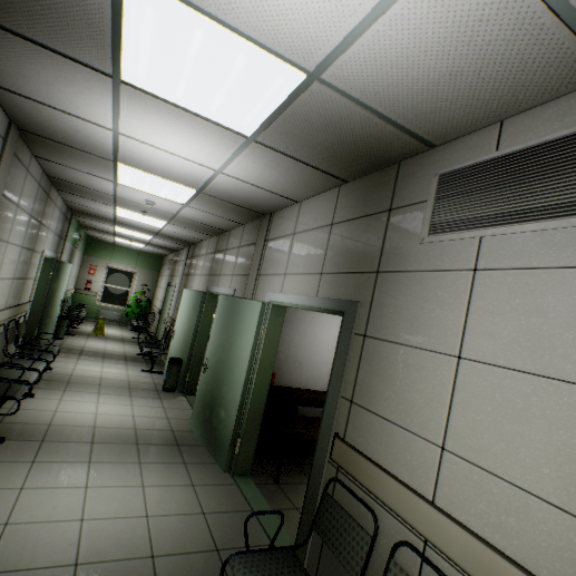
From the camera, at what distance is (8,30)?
223 centimetres

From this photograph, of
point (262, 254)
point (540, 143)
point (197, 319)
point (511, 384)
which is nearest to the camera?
point (511, 384)

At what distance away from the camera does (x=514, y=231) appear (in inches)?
70.5

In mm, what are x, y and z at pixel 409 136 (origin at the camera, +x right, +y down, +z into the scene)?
(804, -1001, 2352)

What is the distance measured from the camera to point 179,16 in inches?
70.0

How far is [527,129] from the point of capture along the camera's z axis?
1.86 m

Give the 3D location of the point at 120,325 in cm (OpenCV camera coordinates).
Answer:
(-707, 161, 1520)

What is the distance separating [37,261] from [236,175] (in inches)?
196

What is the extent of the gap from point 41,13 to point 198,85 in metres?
0.87

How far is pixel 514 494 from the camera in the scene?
1523 millimetres

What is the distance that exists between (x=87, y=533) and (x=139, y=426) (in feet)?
7.66

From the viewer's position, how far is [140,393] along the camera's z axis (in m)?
6.51

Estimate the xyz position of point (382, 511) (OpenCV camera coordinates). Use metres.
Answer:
(0.57, 1.34, 2.12)

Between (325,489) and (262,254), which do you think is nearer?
(325,489)

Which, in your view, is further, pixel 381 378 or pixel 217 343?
pixel 217 343

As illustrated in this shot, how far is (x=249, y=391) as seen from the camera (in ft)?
13.8

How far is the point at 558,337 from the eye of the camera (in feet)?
4.96

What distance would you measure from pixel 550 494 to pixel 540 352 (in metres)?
0.57

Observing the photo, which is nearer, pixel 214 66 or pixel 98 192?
pixel 214 66

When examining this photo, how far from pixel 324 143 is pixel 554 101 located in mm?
1409

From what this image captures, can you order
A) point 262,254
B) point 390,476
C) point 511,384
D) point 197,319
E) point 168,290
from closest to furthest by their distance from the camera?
point 511,384 → point 390,476 → point 262,254 → point 197,319 → point 168,290

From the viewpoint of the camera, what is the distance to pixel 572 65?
60.5 inches

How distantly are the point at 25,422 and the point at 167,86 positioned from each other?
4313mm
